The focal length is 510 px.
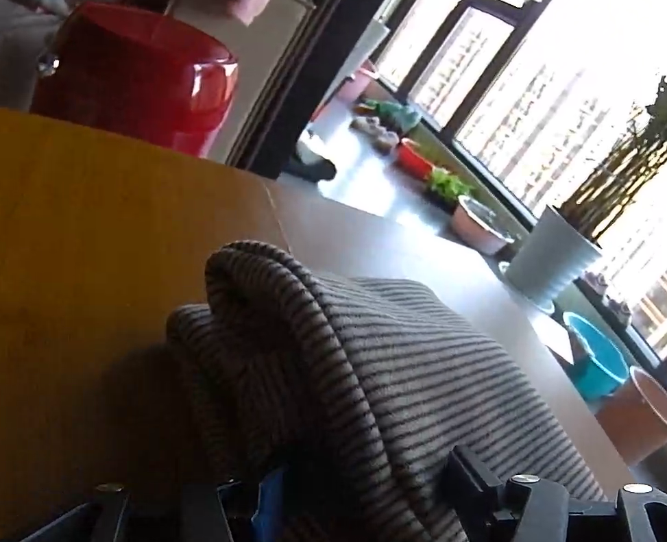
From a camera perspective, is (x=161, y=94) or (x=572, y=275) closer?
(x=161, y=94)

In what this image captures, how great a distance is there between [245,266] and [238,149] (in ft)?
3.300

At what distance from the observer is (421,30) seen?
363.3cm

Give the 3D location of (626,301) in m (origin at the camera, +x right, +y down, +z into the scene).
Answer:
(1.310, 0.106, 2.029)

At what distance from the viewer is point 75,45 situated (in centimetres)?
48.5

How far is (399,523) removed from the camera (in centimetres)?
11.7

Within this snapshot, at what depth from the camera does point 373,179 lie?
2.453 m

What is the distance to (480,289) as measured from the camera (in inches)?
19.18

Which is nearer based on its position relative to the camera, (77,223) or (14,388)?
(14,388)

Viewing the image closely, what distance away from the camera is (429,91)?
3.455 m

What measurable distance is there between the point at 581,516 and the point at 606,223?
2.147 metres

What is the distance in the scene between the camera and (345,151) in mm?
2610

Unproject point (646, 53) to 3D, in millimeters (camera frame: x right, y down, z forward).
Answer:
(1572, -1189, 2123)

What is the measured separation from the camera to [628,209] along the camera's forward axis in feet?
6.202

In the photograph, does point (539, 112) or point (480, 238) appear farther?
point (539, 112)

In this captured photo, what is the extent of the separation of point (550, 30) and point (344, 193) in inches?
69.92

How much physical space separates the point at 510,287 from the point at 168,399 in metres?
2.022
